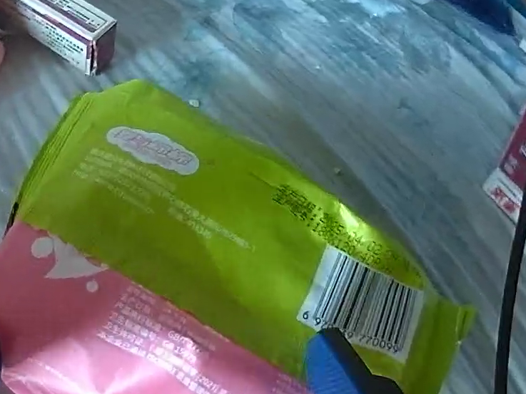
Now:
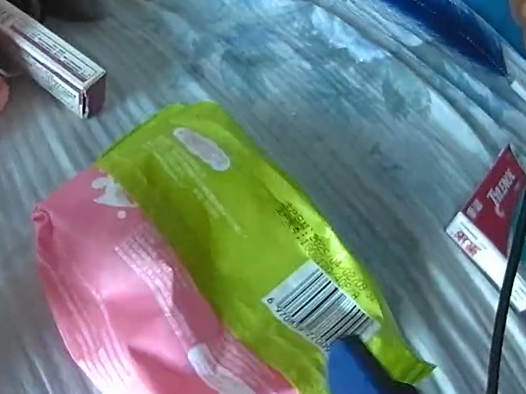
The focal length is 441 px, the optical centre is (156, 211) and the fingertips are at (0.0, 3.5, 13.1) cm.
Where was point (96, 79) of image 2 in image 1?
[106, 28]
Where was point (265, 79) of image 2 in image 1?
[282, 32]
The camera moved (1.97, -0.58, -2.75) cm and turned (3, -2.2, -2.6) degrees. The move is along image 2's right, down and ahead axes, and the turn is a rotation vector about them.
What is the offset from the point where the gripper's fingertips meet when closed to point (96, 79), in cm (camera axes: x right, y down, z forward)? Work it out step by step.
Match in image 1: (106, 28)
Lens distortion: noticeable, but triangulation still works here
With the camera's turn undone = (106, 28) rotated by (-3, 2.2, 2.6) degrees = (132, 53)
Disparity in x = 132 - 96 = 36 px
Pixels from centre = 132 - 156 = -24 px
Depth = (focal length · move right - pixels from centre · move ahead) / disparity = (441 · 1.97 - (-24) · (-2.75)) / 36 = (868.77 - 66) / 36 = 802.77 / 36 = 22.3 cm
Right of the camera ≈ -3.2 cm
Down from the camera ≈ -7.0 cm
From the fingertips = (right, down, depth) - fingertips = (-3.2, -7.0, 22.3) - (0.0, 3.5, 13.1) = (-3.2, -10.5, 9.2) cm
Between the fingers? no
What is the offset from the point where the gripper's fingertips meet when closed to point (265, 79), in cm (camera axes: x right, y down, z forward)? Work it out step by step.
Match in image 1: (282, 32)
Lens distortion: too large to triangulate
Depth by eye ≈ 27.8 cm
Right of the camera ≈ 7.3 cm
Down from the camera ≈ -8.8 cm
From the fingertips = (right, down, depth) - fingertips = (7.3, -8.8, 27.8) - (0.0, 3.5, 13.1) = (7.3, -12.3, 14.7) cm
Between the fingers? no
